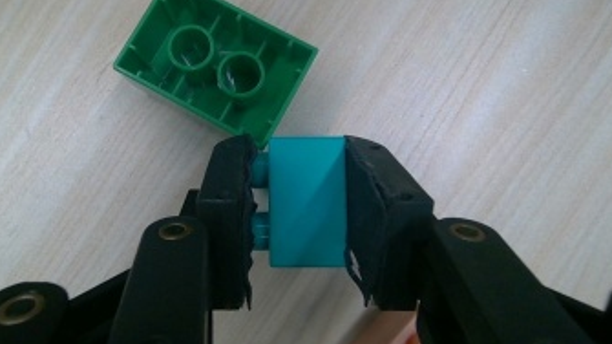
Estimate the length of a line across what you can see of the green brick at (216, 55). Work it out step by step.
Actual size ≈ 3.3 cm
Edge pixels: (188, 108), (242, 10)
Size in pixels = √((242 − 188)² + (108 − 10)²) = 112 px
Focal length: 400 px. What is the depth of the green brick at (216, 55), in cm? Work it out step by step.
Depth = focal length × actual size / size in pixels = 400 × 3.3 / 112 = 11.8 cm
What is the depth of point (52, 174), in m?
0.131
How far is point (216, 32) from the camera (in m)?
0.119
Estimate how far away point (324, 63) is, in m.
0.134
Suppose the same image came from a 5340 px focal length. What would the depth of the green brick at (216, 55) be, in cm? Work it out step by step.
Depth = focal length × actual size / size in pixels = 5340 × 3.3 / 112 = 157.3 cm
